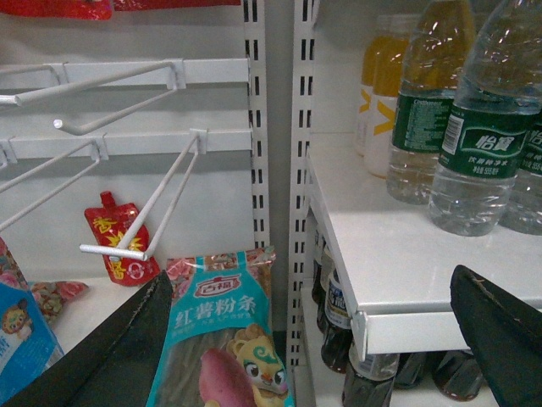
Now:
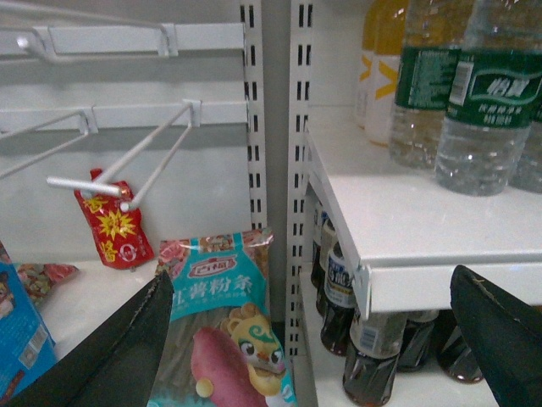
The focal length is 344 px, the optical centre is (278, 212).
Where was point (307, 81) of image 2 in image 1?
[309, 110]
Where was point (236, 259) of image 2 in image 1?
[240, 279]
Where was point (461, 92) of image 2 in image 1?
[453, 143]
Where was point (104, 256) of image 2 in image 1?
[113, 273]
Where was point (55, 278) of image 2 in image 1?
[66, 296]
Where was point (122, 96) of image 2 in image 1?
[131, 125]
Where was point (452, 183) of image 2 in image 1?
[445, 222]
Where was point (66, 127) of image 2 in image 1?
[78, 155]
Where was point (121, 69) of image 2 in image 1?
[131, 100]
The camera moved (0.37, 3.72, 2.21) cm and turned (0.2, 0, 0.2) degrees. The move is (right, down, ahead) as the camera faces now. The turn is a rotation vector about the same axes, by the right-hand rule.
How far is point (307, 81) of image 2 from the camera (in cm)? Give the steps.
Same point in image 1: (309, 110)
Lens distortion: small
Without the rotation = (309, 110) rotated by (-0.2, 0, -0.2) degrees = (309, 111)
Disparity in y = 111 - 81 = 30 px
Pixels from centre = 111 - 212 = -101 px
Depth = (focal length * move down - pixels from centre * move ahead) / disparity = (344 * 3.72 - (-101) * 2.21) / 30 = (1279.68 - (-223.21)) / 30 = 1502.89 / 30 = 50.1 cm
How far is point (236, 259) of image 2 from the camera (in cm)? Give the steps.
Same point in image 1: (240, 279)
Lens distortion: small
Without the rotation = (240, 279) rotated by (-0.2, 0, -0.2) degrees = (240, 280)
Disparity in y = 280 - 259 = 21 px
Pixels from centre = 280 - 212 = 68 px
Depth = (focal length * move down - pixels from centre * move ahead) / disparity = (344 * 3.72 - 68 * 2.21) / 21 = (1279.68 - 150.28) / 21 = 1129.4 / 21 = 53.8 cm
